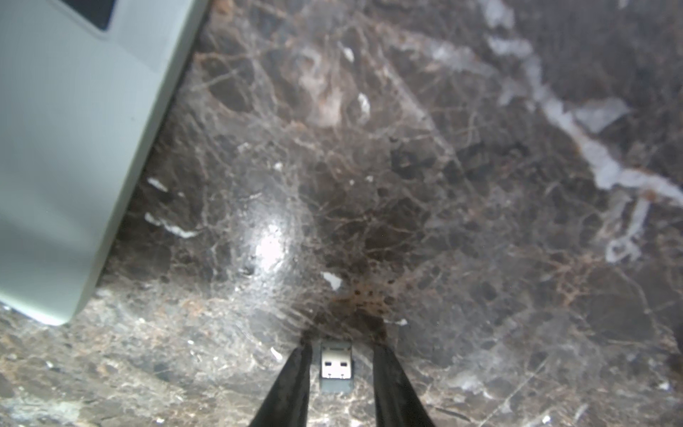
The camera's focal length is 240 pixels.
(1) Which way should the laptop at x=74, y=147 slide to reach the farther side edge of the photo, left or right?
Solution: Right
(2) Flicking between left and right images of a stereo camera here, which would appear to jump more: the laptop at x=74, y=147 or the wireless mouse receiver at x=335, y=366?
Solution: The laptop
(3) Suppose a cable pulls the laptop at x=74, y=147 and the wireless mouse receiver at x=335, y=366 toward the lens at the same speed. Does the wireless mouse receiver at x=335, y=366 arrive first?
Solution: No
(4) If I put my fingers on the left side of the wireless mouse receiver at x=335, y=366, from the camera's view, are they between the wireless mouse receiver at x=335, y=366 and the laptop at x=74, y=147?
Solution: Yes
